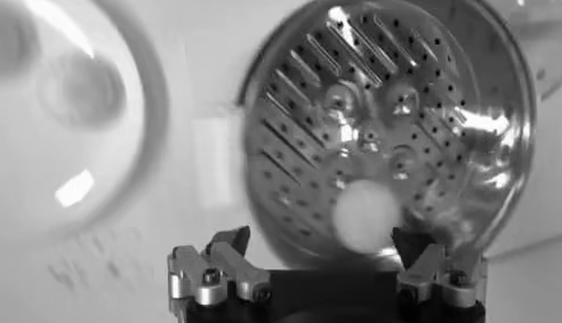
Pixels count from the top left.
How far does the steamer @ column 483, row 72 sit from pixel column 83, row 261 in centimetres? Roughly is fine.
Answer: Roughly 53 centimetres.
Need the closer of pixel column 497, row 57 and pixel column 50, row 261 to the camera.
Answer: Pixel column 497, row 57 sits closer.
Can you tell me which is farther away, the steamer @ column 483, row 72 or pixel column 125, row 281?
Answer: The more distant is pixel column 125, row 281.
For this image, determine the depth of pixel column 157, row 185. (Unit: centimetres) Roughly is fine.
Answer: Pixel column 157, row 185 sits about 49 centimetres away.
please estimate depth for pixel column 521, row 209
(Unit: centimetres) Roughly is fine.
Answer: 66 centimetres or so.
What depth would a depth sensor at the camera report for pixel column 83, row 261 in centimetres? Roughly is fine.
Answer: It's about 48 centimetres away.
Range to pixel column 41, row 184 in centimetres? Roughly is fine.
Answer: Its depth is about 46 centimetres.
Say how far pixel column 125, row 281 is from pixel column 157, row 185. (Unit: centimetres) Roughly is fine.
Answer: I'd say 13 centimetres.
